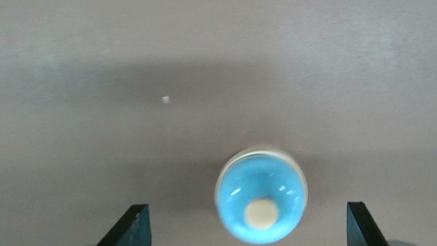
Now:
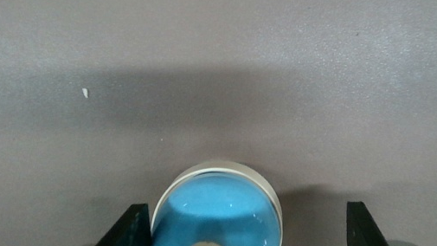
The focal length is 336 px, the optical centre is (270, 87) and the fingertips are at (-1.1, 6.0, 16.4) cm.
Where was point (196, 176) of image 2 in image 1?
[243, 158]
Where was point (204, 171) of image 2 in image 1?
[249, 154]
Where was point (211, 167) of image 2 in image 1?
[253, 151]
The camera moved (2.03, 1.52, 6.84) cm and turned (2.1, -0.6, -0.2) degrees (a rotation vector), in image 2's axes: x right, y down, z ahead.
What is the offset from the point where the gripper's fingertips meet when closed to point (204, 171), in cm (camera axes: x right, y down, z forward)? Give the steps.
Match in image 1: (249, 154)
Lens distortion: small
Without the rotation = (249, 154) rotated by (-2.1, 0.6, 0.2) degrees = (252, 167)
Disparity in x = 252 - 204 = 48 px
Pixels from centre = 252 - 270 = -18 px
Depth = (focal length × move right - pixels from centre × move ahead) / disparity = (336 × 2.03 - (-18) × 6.84) / 48 = (682.08 - (-123.12)) / 48 = 805.2 / 48 = 16.8 cm
Right of the camera = (x - centre x) × depth / focal length = (204 - 270) × 16.8 / 336 = -3.3 cm
Down from the camera = (y - centre y) × depth / focal length = (171 - 87) × 16.8 / 336 = 4.2 cm
Offset = (right, down, depth) - fingertips = (-3.3, 4.2, 16.8) - (-1.1, 6.0, 16.4) = (-2.2, -1.8, 0.4) cm
If I closed now, would that point be between the fingertips? maybe
